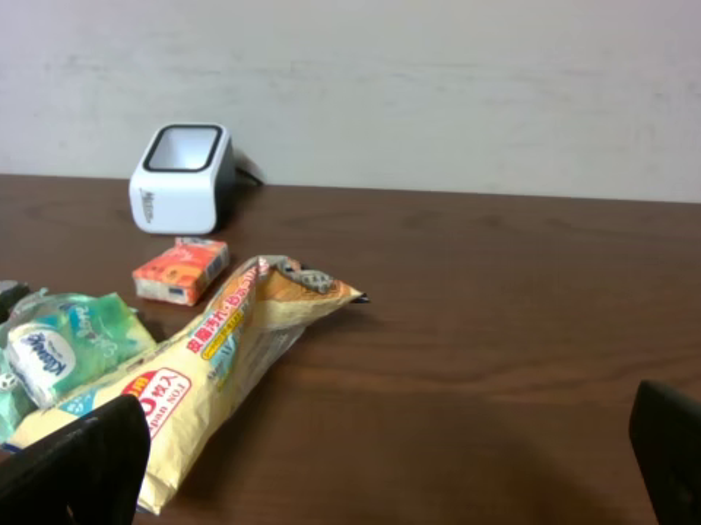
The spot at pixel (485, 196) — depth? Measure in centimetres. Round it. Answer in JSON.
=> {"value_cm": 59}
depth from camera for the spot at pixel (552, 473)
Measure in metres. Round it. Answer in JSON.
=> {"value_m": 0.26}
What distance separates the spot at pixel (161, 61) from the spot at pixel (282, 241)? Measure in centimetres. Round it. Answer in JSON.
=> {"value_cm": 27}
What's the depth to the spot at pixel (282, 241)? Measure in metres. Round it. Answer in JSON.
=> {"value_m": 0.50}
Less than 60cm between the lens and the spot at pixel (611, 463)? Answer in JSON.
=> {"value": true}
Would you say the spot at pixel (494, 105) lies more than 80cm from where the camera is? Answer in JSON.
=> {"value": false}
